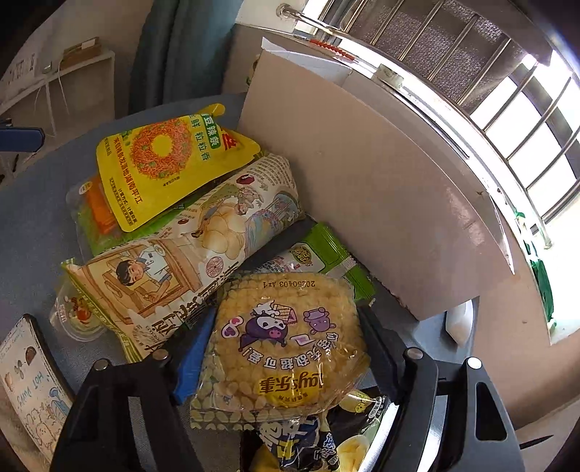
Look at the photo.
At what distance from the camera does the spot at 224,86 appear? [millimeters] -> 516 mm
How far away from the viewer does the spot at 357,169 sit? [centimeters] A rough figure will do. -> 16 cm
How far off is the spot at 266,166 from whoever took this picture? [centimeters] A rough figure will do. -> 15 cm
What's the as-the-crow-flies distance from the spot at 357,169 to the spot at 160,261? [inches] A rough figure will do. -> 6 in
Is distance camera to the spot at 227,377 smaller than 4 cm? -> nope
